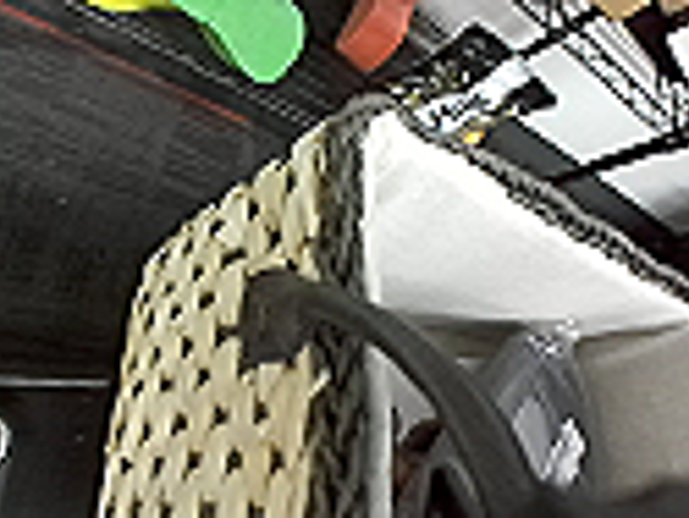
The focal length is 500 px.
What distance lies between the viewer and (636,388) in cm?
40.8

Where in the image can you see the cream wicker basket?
(206, 399)

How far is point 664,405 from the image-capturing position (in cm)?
39.2

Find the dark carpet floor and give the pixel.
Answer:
[41, 206]

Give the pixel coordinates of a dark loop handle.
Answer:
(333, 322)

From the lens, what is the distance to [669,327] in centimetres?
40.0

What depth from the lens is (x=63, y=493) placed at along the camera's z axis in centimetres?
45.6

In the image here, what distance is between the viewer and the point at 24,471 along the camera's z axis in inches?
17.45
